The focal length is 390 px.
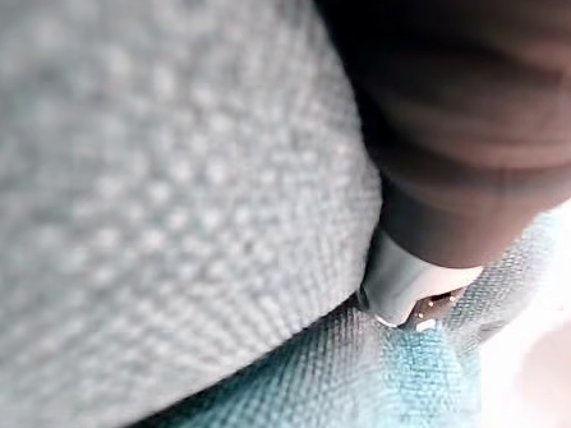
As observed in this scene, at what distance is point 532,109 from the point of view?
2.12 inches

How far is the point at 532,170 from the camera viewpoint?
6.0 centimetres

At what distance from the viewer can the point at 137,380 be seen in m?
0.061

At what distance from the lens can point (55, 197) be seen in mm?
48

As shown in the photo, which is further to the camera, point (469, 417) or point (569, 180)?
point (469, 417)

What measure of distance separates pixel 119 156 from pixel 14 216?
0.042 ft

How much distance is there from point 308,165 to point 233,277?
0.073 feet

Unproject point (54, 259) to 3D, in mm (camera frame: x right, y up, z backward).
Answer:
(-27, -6, -49)

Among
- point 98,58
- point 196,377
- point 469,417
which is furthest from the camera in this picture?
point 469,417

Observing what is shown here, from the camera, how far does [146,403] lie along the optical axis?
0.065m

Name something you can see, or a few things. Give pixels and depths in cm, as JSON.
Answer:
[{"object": "blue weave", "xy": [102, 191], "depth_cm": 5.0}]

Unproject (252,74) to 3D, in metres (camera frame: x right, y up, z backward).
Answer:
(-0.004, 0.019, -0.055)

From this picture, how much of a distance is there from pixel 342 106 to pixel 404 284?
3.5 centimetres

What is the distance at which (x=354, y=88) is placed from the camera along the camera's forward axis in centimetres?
6.8

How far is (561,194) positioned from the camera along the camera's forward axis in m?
0.064

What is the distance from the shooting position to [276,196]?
2.48 inches

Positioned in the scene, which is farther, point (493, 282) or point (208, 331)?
point (493, 282)
